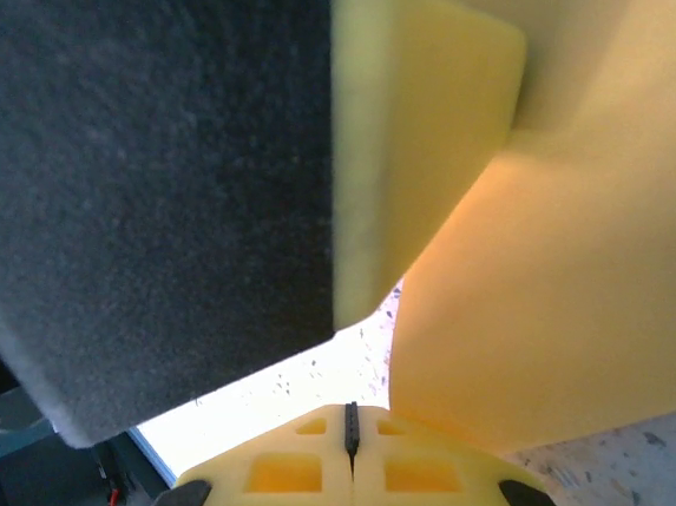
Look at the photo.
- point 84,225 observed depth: 1.4 inches
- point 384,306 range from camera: 3.8 inches
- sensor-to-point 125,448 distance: 11.5 inches
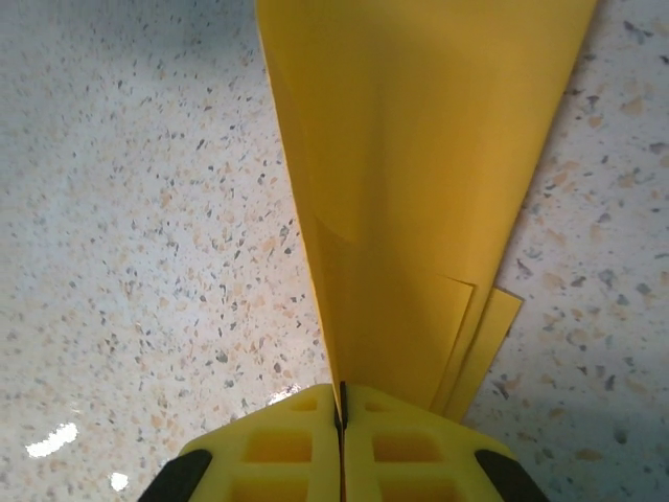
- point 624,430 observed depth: 2.9 inches
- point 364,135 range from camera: 4.3 inches
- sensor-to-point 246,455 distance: 2.5 inches
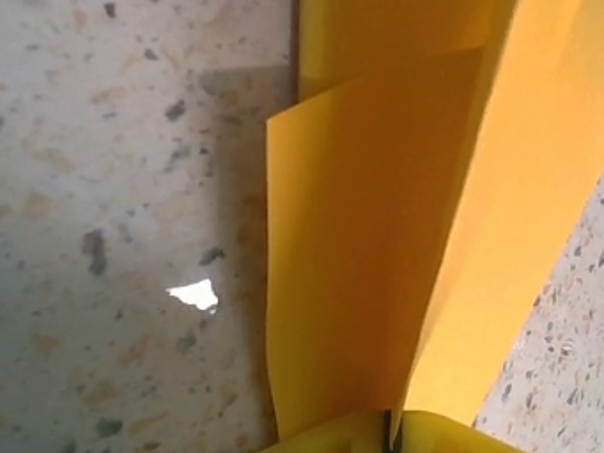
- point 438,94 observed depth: 3.1 inches
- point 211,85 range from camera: 2.8 inches
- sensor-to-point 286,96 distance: 3.0 inches
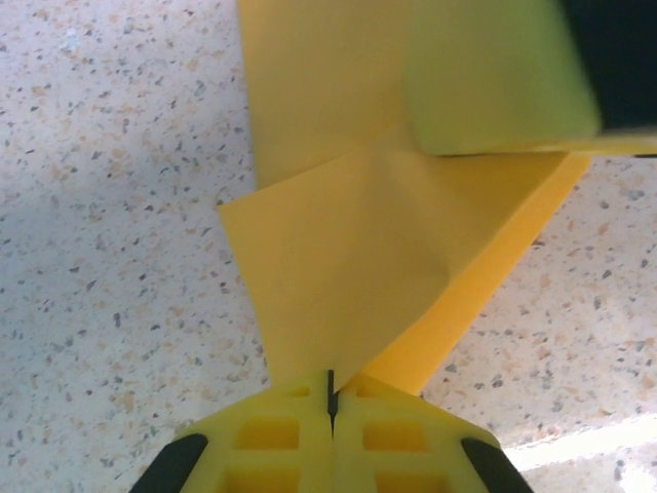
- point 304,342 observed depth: 4.4 inches
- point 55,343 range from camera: 4.9 inches
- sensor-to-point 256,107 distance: 4.9 inches
